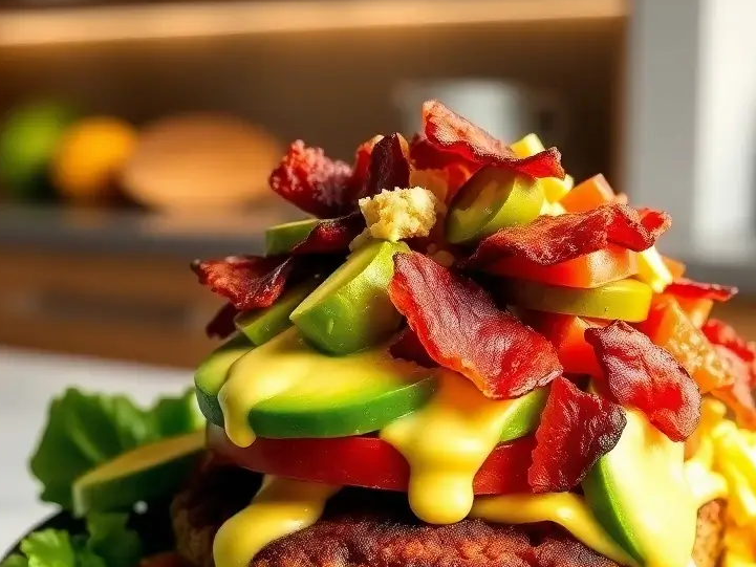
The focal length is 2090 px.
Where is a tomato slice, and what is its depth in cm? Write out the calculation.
Location: (366, 462)
Edge pixels: (209, 445), (527, 472)
Apparent size = sqrt((527 - 209)**2 + (472 - 445)**2) = 319 px
Actual size ~ 6.3 cm
Distance = focal length * actual size / apparent size = 2090 * 6.3 / 319 = 41.3 cm
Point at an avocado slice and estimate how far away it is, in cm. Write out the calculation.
Location: (310, 391)
Edge pixels: (198, 391), (433, 389)
Apparent size = sqrt((433 - 198)**2 + (391 - 389)**2) = 235 px
Actual size ~ 4.6 cm
Distance = focal length * actual size / apparent size = 2090 * 4.6 / 235 = 40.9 cm
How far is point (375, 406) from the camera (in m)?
0.399
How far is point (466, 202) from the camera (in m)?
0.427
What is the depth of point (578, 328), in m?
0.422
